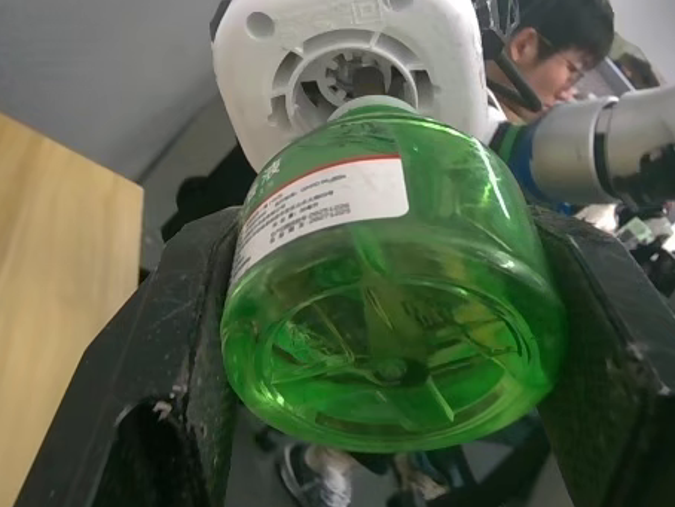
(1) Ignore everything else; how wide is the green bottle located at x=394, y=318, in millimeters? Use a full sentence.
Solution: The width across the green bottle located at x=394, y=318 works out to 40 mm.
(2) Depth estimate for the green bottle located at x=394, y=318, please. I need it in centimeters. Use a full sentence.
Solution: Along the camera's viewing axis, the green bottle located at x=394, y=318 is 6.9 cm out.
